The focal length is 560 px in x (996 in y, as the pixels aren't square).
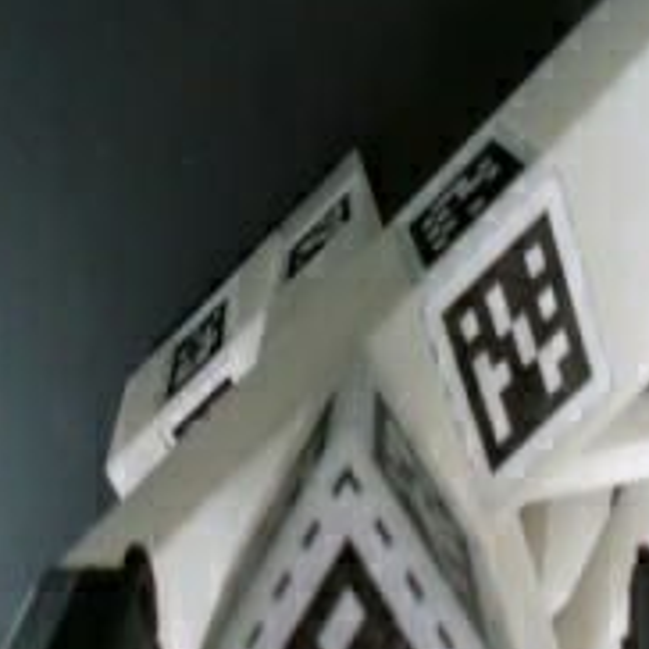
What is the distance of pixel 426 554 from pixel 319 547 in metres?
0.012

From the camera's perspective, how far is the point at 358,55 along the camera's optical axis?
0.597 feet

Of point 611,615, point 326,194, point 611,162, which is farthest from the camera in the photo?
point 326,194

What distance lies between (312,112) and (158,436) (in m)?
0.075

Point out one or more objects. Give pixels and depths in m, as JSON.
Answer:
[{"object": "chair", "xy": [490, 336], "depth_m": 0.093}]

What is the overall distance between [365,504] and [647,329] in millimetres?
61

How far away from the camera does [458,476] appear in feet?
0.319

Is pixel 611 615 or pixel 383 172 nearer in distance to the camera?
pixel 611 615

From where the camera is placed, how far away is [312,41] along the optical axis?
0.595 feet

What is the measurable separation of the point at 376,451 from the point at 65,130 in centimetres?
15.8

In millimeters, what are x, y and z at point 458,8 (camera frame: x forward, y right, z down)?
(179, 43, -57)

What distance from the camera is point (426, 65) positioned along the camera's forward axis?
0.182m

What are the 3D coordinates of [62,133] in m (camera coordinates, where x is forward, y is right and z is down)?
(0.189, -0.085, -0.035)

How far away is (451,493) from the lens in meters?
0.092

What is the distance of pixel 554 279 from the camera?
0.092 metres

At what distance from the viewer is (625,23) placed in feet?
0.319

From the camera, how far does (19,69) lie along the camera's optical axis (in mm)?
186

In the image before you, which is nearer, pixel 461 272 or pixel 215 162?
pixel 461 272
